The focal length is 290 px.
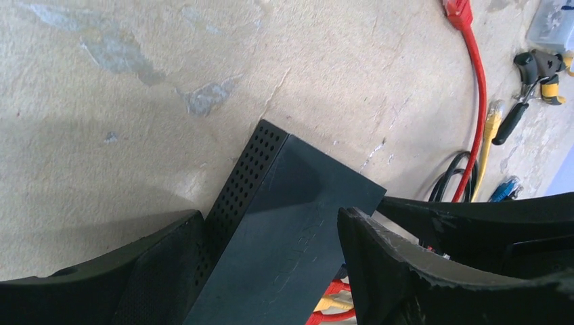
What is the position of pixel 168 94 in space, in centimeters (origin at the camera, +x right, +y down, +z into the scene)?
(-5.0, -2.9, 11.8)

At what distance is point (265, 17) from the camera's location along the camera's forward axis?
0.13m

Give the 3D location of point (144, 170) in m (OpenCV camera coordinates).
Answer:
(-0.063, 0.003, 0.124)

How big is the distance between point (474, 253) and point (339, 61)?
0.541ft

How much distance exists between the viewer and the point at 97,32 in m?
0.10

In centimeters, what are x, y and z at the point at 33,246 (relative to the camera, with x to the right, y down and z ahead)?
(-10.0, 3.2, 11.1)

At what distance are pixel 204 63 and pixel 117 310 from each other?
0.09 metres

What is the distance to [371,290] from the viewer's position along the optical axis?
3.82 inches

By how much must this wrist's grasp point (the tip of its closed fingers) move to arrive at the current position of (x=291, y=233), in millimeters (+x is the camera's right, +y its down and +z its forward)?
(8, 13, 10)

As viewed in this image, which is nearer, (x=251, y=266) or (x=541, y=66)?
(x=251, y=266)

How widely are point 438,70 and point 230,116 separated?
16.9 centimetres

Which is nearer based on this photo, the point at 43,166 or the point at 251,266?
the point at 43,166

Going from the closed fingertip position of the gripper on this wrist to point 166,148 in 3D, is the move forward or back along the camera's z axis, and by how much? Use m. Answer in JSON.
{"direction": "back", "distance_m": 0.022}

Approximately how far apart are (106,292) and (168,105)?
79 millimetres

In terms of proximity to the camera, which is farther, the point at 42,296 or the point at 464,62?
the point at 464,62

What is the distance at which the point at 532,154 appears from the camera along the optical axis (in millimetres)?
453

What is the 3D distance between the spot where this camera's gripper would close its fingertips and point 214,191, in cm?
3.3

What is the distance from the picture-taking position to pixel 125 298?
68mm

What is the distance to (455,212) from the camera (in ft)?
0.63

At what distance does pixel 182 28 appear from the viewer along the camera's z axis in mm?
111

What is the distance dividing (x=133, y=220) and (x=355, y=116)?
0.14 m

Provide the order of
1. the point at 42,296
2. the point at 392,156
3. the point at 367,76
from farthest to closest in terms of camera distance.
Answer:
1. the point at 392,156
2. the point at 367,76
3. the point at 42,296

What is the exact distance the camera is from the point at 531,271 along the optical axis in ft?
0.54

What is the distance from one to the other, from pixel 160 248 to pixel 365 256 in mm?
70

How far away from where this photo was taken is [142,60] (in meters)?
0.11

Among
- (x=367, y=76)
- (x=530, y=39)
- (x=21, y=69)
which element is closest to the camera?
(x=21, y=69)

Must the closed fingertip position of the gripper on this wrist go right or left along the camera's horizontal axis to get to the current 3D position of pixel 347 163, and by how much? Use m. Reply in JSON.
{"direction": "right", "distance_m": 0.047}
